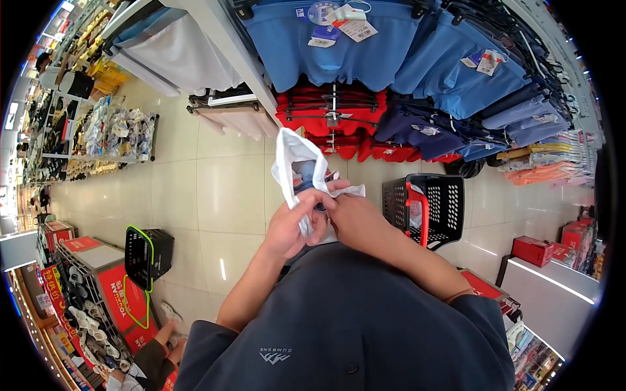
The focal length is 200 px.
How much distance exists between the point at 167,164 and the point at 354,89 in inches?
65.83

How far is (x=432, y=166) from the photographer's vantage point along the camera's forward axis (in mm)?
1302

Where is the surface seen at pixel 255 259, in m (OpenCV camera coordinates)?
(-0.082, 0.111, 0.321)

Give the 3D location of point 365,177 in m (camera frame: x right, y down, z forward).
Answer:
(0.428, -0.112, 1.350)

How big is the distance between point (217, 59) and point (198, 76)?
0.099m

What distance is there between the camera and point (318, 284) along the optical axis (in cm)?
27.7

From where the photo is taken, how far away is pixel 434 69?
1.105ft

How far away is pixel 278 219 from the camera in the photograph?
29.7cm

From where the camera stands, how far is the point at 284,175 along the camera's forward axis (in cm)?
31.2

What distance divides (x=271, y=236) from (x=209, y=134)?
57.48 inches

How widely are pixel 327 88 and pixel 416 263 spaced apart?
50.4 cm

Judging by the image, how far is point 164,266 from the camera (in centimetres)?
136.1

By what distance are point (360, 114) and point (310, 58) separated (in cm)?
30.5

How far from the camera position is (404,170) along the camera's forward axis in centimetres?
126.3

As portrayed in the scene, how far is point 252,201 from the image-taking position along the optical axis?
143.5 centimetres

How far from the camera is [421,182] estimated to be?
1.281 metres

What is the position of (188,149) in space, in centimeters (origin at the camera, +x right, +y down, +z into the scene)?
(-97.4, -37.1, 146.3)
